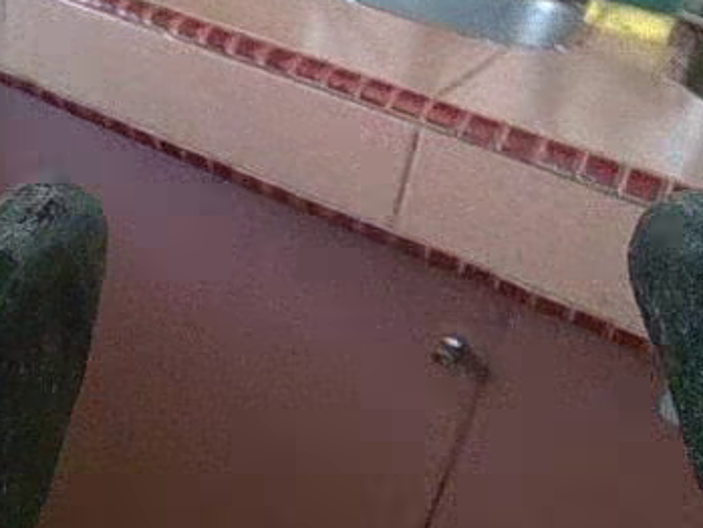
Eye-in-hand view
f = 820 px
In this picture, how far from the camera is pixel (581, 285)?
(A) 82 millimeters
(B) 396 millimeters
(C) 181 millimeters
B
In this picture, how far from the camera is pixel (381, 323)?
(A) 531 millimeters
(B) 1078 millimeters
A
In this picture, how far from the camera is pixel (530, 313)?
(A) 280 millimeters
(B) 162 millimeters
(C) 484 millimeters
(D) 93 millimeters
C
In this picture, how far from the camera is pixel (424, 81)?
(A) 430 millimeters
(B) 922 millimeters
A
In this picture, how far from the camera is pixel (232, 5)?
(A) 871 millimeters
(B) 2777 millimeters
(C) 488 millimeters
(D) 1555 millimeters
C
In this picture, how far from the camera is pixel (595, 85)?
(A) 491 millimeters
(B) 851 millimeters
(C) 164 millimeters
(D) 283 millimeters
A
